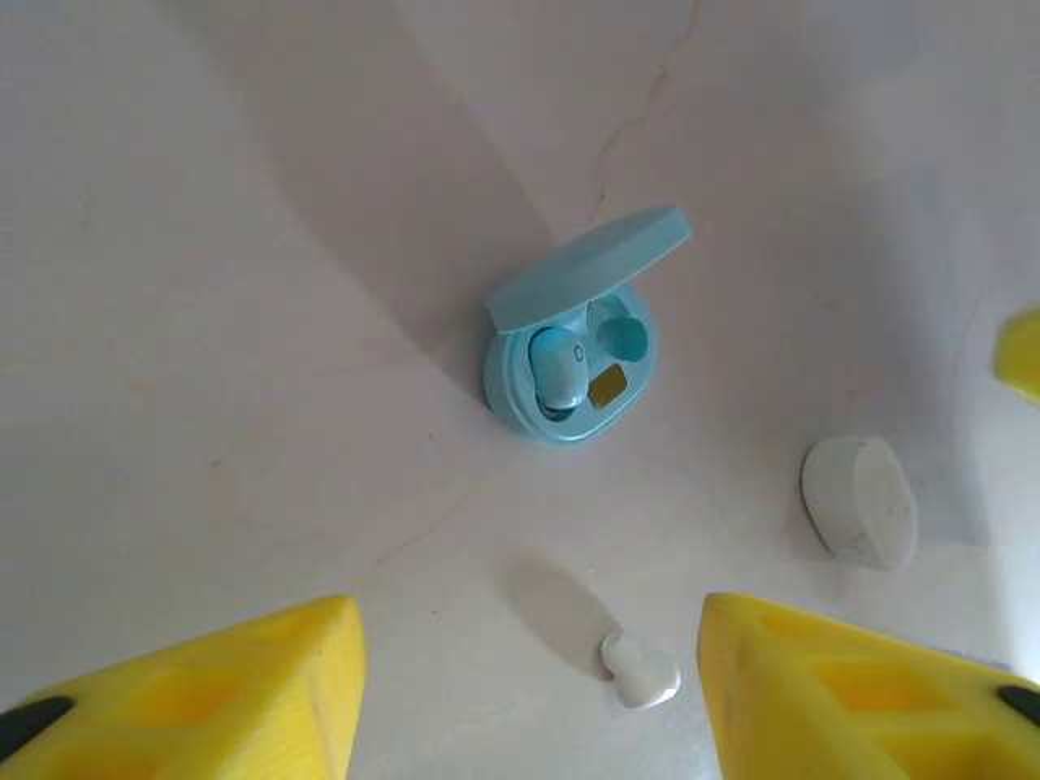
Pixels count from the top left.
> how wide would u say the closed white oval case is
~47 mm.
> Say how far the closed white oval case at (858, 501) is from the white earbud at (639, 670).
~115 mm.
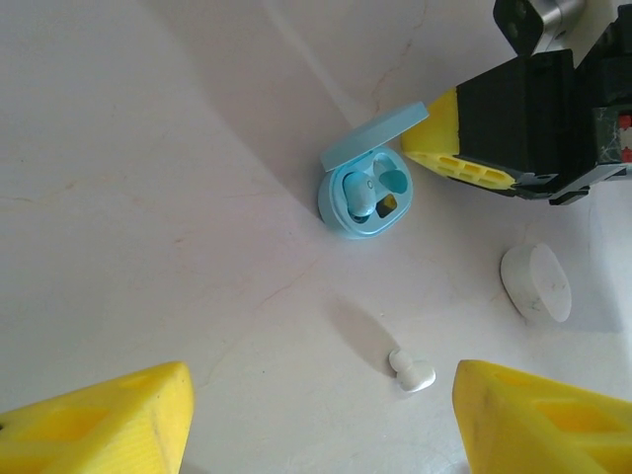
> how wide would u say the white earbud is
~15 mm.
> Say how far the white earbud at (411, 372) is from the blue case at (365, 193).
~95 mm.
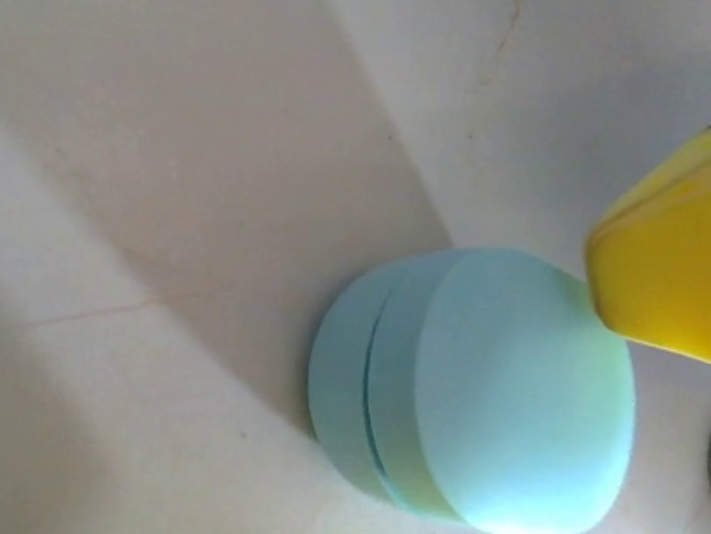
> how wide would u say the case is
~38 mm.
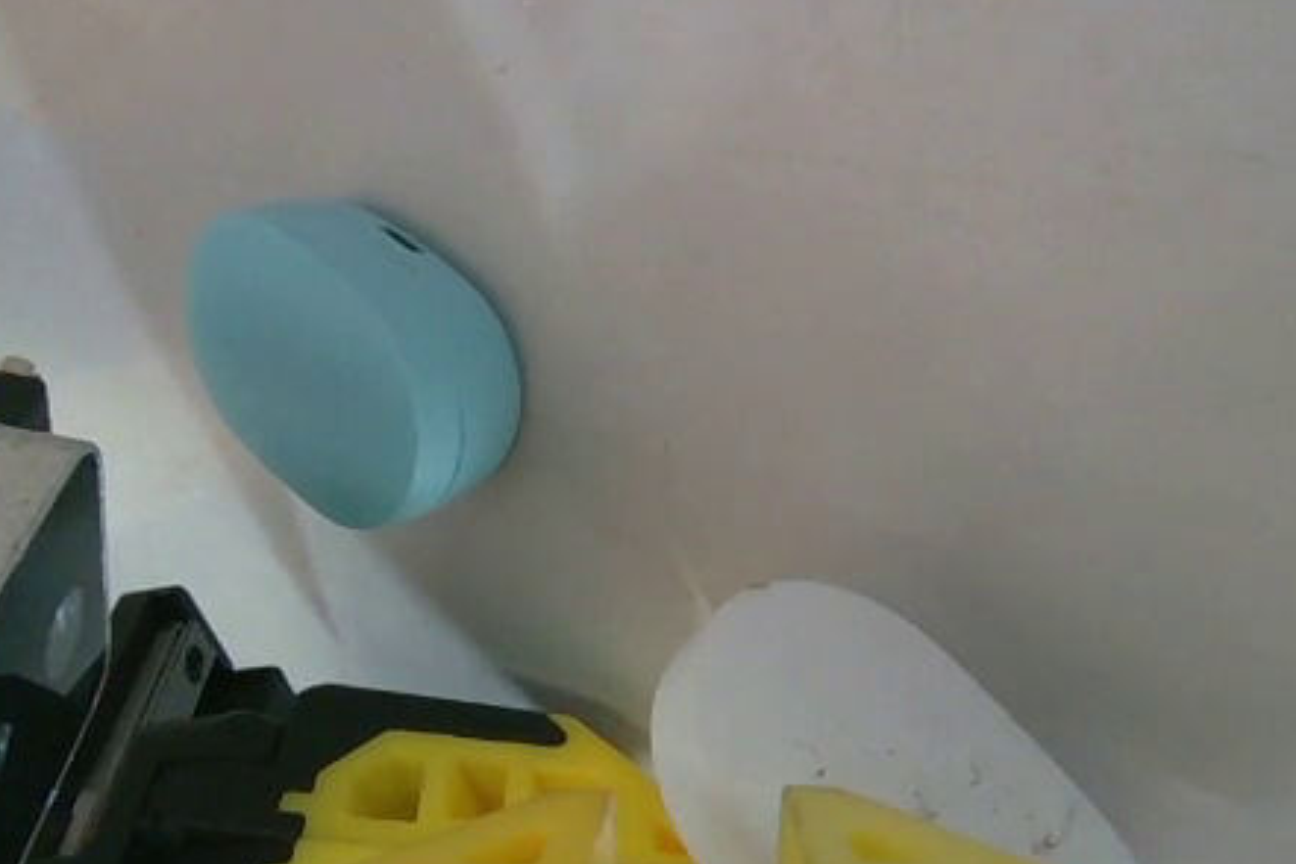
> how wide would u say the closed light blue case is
~57 mm.
